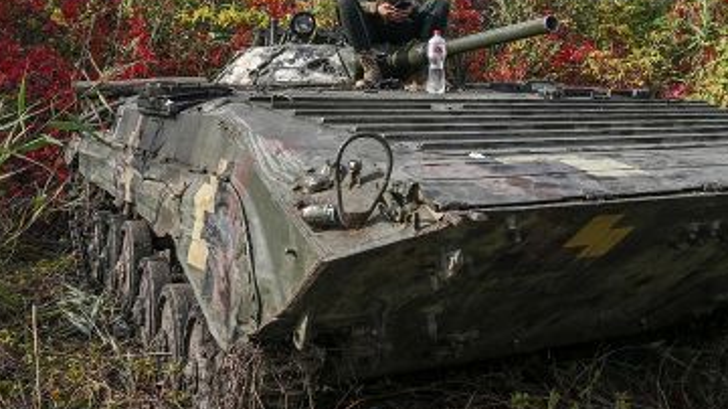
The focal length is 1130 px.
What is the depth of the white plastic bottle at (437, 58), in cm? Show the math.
Endpoints: (436, 31), (436, 94)
Real span ≈ 34.9 cm
Apparent span = 94 - 31 = 63 px
Depth = focal length * real span / apparent span = 1130 * 34.9 / 63 = 626.0 cm
